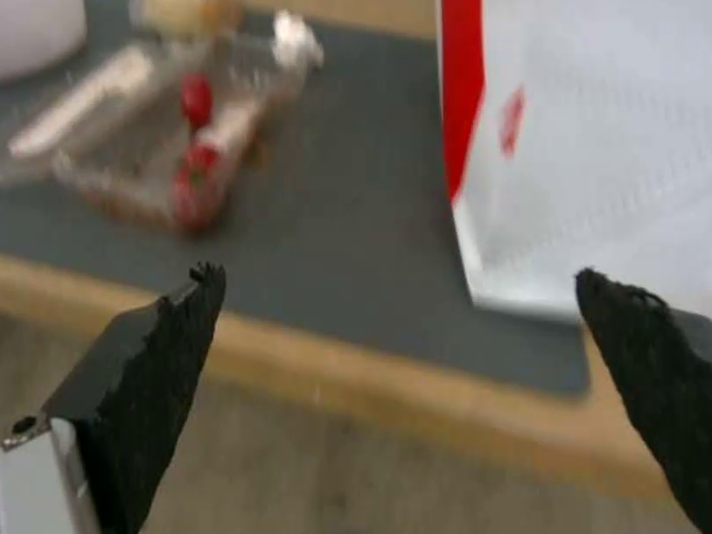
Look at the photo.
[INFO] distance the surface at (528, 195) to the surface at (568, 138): 0.03 m
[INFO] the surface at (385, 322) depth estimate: 0.23 m
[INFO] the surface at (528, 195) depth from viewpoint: 0.21 m
